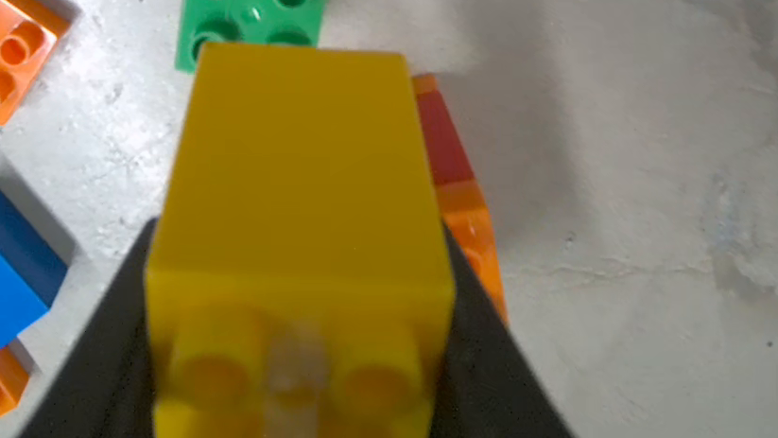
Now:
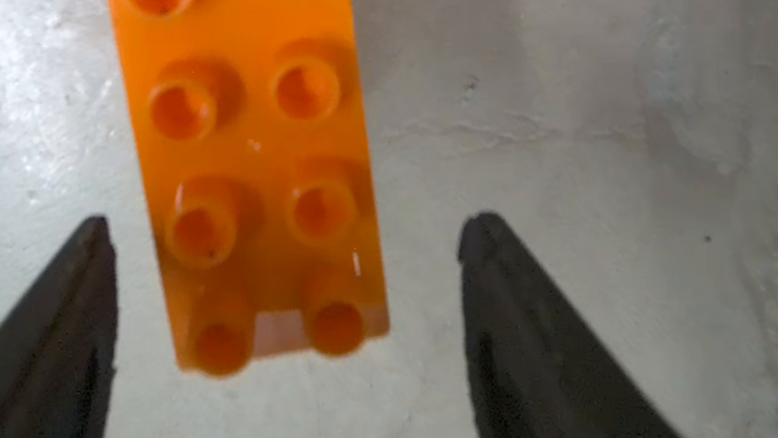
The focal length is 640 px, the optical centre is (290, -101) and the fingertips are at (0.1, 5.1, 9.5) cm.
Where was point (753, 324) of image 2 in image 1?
out of view
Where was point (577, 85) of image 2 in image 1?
[654, 234]
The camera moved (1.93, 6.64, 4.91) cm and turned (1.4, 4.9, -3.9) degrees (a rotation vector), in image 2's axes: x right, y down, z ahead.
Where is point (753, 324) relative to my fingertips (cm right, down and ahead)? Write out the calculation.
Match in image 1: out of view, so can't triangulate
Estimated depth: about 16.9 cm
Right of the camera: about 12.3 cm
Down from the camera: about 10.5 cm
Offset = (right, down, depth) - fingertips = (12.3, 10.5, 16.9) - (0.1, 5.1, 9.5) = (12.2, 5.4, 7.4) cm
If I closed now, would that point be between the fingertips? no
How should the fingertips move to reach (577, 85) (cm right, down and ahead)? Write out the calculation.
Match in image 1: (654, 234)
Lens distortion: small, but non-square pixels can throw off triangulation
Estimated depth: about 15.4 cm
Right of the camera: about 6.9 cm
Down from the camera: about 4.2 cm
Offset = (right, down, depth) - fingertips = (6.9, 4.2, 15.4) - (0.1, 5.1, 9.5) = (6.8, -0.9, 5.9) cm
If I closed now, would that point be between the fingertips? no
